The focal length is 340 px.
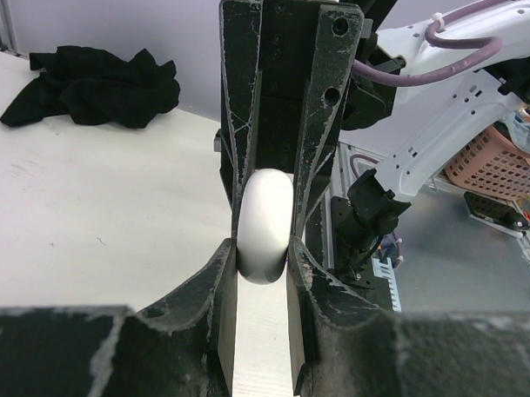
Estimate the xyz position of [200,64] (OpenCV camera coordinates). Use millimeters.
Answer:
(-137, -285, 720)

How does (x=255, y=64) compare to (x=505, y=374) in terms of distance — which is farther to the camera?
(x=255, y=64)

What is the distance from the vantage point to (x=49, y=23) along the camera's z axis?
0.69 meters

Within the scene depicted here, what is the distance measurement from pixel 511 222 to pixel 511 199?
12.7cm

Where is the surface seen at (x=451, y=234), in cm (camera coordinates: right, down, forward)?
(41.1, 7.9, 74.1)

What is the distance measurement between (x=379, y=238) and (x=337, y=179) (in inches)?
9.47

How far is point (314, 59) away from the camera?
0.542 ft

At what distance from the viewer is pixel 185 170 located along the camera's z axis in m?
0.61

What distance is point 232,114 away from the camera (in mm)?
169

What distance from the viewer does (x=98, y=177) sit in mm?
541

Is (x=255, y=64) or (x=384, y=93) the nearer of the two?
(x=255, y=64)

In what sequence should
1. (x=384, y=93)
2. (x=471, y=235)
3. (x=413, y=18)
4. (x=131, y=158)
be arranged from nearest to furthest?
(x=384, y=93) → (x=131, y=158) → (x=413, y=18) → (x=471, y=235)

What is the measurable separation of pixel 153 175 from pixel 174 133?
125mm

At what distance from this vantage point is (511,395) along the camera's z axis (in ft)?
0.10

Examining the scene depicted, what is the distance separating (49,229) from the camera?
1.500ft

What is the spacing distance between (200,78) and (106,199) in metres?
0.36

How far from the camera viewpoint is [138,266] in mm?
464
